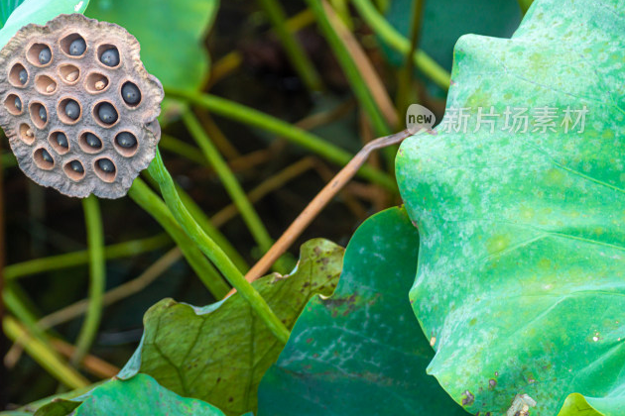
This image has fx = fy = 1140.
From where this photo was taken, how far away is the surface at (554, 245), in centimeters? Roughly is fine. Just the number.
62
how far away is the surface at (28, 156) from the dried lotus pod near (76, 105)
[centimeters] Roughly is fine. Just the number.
4
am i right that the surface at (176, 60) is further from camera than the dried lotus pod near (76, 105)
Yes
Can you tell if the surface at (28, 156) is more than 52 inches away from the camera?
No
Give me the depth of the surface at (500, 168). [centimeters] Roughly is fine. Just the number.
63
